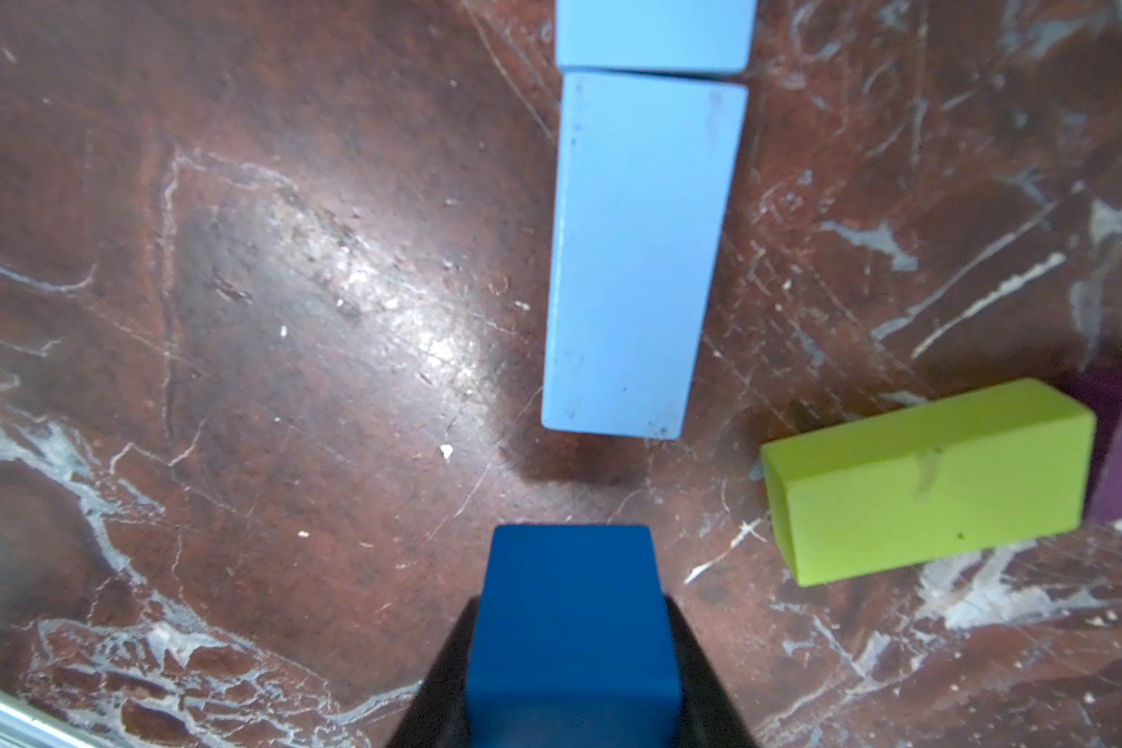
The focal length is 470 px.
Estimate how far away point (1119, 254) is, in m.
0.10
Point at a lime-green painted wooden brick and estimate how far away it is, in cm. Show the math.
Location: (958, 475)
Edges: (919, 405), (951, 554)
Size in pixels = sqrt((951 - 919)**2 + (554 - 405)**2) = 152 px
Physical size ~ 3.3 cm
Distance = focal length * physical size / size in pixels = 470 * 3.3 / 152 = 10.2 cm
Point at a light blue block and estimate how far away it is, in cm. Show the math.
Location: (649, 131)
Edges: (553, 248), (714, 262)
Size in pixels = sqrt((714 - 553)**2 + (262 - 248)**2) = 162 px
Physical size ~ 2.8 cm
Distance = focal length * physical size / size in pixels = 470 * 2.8 / 162 = 8.1 cm
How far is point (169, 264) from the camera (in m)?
0.10
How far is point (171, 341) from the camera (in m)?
0.11
